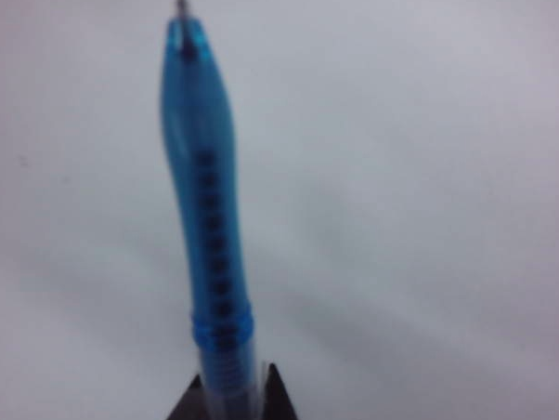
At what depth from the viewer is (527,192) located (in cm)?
14.4

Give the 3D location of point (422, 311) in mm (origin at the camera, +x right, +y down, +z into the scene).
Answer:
(53, 38, 158)

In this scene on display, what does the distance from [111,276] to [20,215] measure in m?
0.043

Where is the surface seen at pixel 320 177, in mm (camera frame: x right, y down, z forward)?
(15, -12, 151)

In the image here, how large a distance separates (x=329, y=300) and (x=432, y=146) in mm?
67

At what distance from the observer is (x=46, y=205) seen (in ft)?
0.543

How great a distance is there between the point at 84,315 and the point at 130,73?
3.89 inches

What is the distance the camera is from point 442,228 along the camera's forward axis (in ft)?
0.493

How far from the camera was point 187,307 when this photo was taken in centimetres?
17.0

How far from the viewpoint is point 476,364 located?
16.0cm

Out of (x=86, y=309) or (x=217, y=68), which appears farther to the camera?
(x=86, y=309)

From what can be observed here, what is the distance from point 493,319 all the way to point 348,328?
53mm

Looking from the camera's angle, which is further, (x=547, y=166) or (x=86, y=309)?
(x=86, y=309)

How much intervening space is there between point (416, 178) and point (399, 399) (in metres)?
0.087

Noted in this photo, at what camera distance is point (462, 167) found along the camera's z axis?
14.5 centimetres

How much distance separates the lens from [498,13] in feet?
0.439

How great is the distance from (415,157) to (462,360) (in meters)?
0.079

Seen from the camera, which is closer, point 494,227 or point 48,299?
point 494,227

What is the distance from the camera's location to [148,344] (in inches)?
6.87

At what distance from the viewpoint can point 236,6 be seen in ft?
0.467

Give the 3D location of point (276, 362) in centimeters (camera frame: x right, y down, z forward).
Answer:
(-0.1, 6.1, 17.0)
